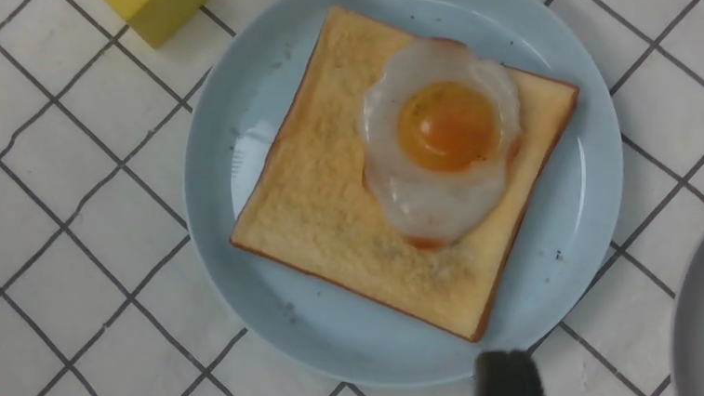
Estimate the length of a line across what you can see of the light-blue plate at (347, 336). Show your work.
Physical size ≈ 18.7 cm
Edge pixels: (206, 268), (599, 75)
Size in the image = sqrt((599 - 206)^2 + (268 - 75)^2) = 438 px
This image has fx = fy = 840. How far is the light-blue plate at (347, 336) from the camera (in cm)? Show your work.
Distance = focal length * physical size / size in the image = 840 * 18.7 / 438 = 35.9 cm
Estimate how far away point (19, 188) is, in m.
0.398
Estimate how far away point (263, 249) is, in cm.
36.2
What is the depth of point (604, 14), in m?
0.383
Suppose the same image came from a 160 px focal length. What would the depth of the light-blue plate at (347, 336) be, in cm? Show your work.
Distance = focal length * physical size / size in the image = 160 * 18.7 / 438 = 6.8 cm
